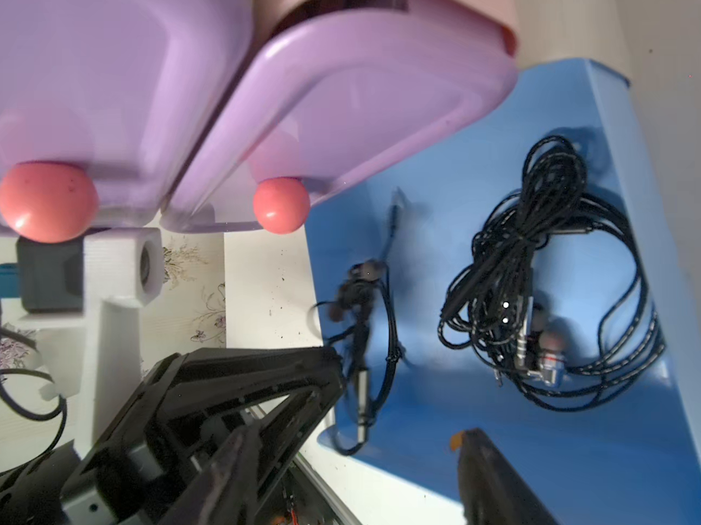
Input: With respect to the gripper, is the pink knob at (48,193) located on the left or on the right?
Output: left
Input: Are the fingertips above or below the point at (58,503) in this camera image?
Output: above
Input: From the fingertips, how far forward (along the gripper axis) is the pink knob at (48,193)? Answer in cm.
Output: 3.3 cm
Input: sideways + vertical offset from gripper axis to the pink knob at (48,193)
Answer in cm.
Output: left 8.5 cm, up 5.3 cm
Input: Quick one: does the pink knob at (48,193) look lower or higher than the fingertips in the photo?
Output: higher
